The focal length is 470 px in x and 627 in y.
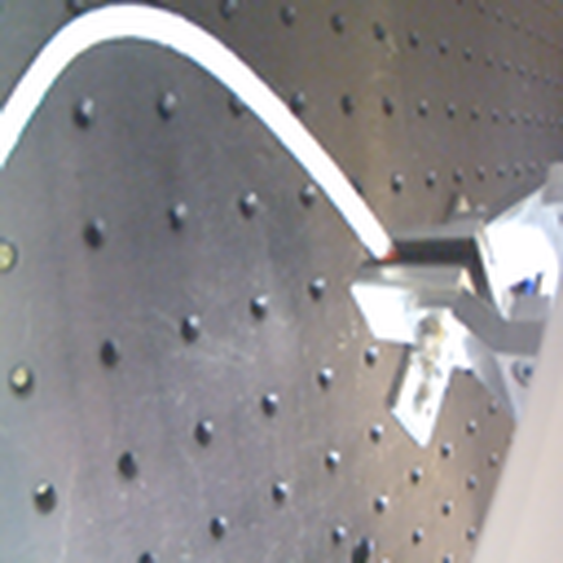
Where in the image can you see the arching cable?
(244, 76)

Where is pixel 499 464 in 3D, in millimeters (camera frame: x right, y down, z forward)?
(133, 81, 256)

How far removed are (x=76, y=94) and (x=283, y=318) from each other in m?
0.085

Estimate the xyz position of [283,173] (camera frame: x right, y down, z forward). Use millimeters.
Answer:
(2, -28, 157)

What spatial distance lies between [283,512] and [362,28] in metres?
0.146

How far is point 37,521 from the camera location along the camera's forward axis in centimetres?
10.9

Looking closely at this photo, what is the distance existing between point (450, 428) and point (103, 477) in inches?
6.65

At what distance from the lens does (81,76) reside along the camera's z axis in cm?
11.6

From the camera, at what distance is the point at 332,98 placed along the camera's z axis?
0.560 feet

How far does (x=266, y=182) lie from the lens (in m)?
0.153

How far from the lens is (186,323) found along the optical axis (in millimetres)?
137

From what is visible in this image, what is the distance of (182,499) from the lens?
0.444 feet

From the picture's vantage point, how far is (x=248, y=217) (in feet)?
0.490

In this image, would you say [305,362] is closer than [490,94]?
Yes

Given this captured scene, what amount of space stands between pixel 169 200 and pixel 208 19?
4.7cm

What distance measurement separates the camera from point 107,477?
122 millimetres

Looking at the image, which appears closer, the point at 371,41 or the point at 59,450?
the point at 59,450

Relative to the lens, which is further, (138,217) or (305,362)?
(305,362)
